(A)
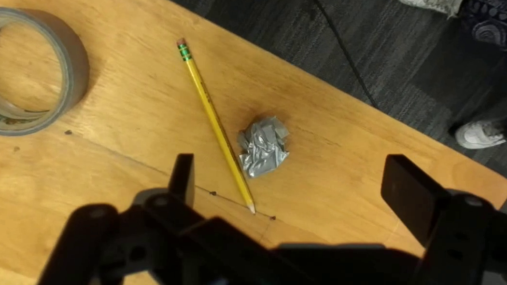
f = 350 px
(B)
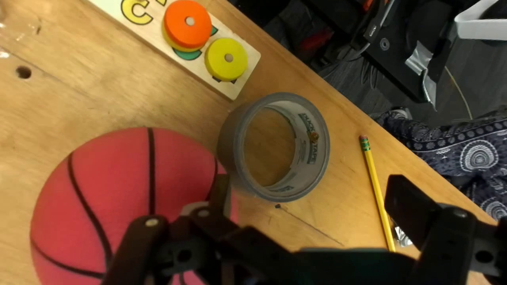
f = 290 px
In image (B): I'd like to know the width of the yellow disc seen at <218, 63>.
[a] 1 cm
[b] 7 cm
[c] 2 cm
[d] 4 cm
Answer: d
